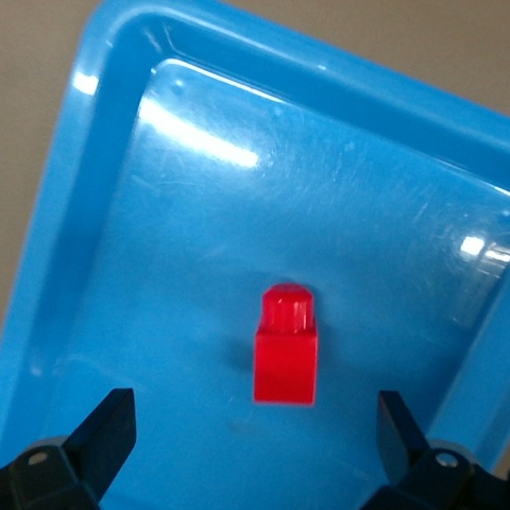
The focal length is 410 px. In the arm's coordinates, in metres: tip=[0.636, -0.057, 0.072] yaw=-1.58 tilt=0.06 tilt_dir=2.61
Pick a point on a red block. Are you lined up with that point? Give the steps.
Red block: at (286, 344)
Spot straight below the gripper: (263, 373)
Offset right in the picture ~ 0.012 m
Offset up in the picture ~ 0.015 m
Picture right, in the arm's axes = (cos(yaw), sin(yaw)) = (cos(-1.58), sin(-1.58)) = (-0.009, -1.000)
Picture up, in the arm's axes = (-sin(yaw), cos(yaw)) = (1.000, -0.009)
Move = offset right * picture right + offset up * picture up = 0.012 * (-0.009, -1.000) + 0.015 * (1.000, -0.009) = (0.015, -0.012) m
Goal = tip + move = (0.636, -0.057) + (0.015, -0.012) = (0.651, -0.069) m
Distance to move = sqrt(0.015**2 + (-0.012)**2) = 0.019 m
Lined up (within 0.02 m)? 0.019 < 0.02, so yes
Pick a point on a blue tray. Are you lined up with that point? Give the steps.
Blue tray: at (88, 213)
Spot straight below the gripper: (263, 373)
Offset right in the picture ~ -0.091 m
Offset up in the picture ~ 0.081 m
Picture right, in the arm's axes = (cos(yaw), sin(yaw)) = (cos(-1.58), sin(-1.58)) = (-0.009, -1.000)
Picture up, in the arm's axes = (-sin(yaw), cos(yaw)) = (1.000, -0.009)
Move = offset right * picture right + offset up * picture up = -0.091 * (-0.009, -1.000) + 0.081 * (1.000, -0.009) = (0.082, 0.090) m
Goal = tip + move = (0.636, -0.057) + (0.082, 0.090) = (0.718, 0.033) m
Distance to move = sqrt(0.082**2 + 0.090**2) = 0.122 m
Lined up (within 0.02 m)? 0.122 >= 0.02, so no
